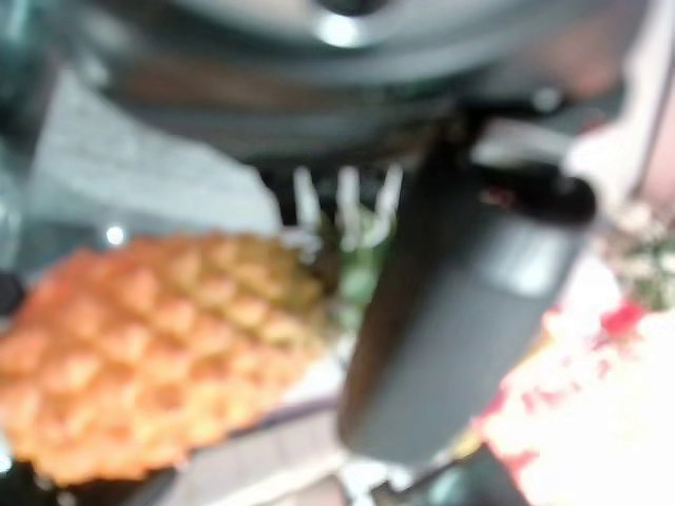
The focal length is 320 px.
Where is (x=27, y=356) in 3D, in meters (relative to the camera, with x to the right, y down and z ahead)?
(-0.104, 0.029, 0.102)

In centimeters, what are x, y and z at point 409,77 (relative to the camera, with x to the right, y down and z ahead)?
(0.8, -2.7, 4.7)

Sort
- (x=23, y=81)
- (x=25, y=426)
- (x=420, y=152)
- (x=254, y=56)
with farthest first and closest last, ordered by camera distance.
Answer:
1. (x=23, y=81)
2. (x=25, y=426)
3. (x=420, y=152)
4. (x=254, y=56)

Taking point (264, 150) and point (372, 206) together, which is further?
point (372, 206)

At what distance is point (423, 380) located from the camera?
2.72 inches

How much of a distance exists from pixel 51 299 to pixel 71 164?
0.11m

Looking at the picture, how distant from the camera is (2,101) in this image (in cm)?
13.8

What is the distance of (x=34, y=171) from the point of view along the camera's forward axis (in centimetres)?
17.2

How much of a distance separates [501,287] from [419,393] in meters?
0.03

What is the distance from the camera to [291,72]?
45mm

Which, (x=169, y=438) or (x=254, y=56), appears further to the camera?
(x=169, y=438)

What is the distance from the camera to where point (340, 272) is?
0.508ft

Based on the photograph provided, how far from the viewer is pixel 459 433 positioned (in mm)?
81

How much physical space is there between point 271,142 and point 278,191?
62mm

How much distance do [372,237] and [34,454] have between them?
14.3 centimetres

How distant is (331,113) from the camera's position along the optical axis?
0.05 m

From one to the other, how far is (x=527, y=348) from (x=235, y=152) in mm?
74

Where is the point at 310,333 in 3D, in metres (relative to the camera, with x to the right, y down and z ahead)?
(-0.018, 0.029, 0.138)

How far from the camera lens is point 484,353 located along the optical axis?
0.06m

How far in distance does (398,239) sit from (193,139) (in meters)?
0.04

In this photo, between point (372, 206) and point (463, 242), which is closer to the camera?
point (463, 242)

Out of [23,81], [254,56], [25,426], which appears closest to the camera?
[254,56]

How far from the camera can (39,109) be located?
149mm
